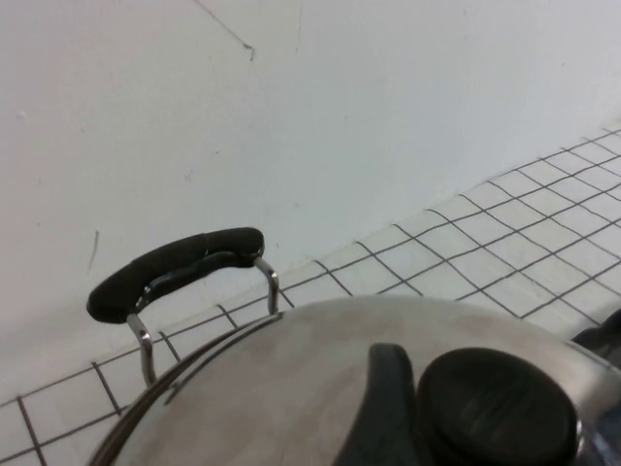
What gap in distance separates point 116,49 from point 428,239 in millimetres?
357

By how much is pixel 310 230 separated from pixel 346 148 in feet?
0.258

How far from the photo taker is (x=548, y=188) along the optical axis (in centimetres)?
67.0

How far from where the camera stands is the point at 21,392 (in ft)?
1.280

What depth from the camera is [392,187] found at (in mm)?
554

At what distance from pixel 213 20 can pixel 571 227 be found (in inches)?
17.13

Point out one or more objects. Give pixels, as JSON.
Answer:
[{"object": "black knob", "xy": [499, 408]}]

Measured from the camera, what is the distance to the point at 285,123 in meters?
0.424

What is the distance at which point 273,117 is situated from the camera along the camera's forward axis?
412mm

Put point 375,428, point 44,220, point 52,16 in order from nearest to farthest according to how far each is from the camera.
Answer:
point 375,428, point 52,16, point 44,220

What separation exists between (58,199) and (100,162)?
1.20 inches

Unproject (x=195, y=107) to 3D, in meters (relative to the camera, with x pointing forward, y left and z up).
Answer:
(0.362, 0.069, 0.082)

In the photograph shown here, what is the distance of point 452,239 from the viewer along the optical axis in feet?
1.892

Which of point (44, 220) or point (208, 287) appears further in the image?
point (208, 287)

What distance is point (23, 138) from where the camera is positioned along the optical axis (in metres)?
0.299

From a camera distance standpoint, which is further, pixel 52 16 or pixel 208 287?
pixel 208 287

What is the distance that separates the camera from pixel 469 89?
54.6cm

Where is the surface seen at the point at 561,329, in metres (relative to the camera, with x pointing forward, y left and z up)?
(0.478, -0.206, -0.072)
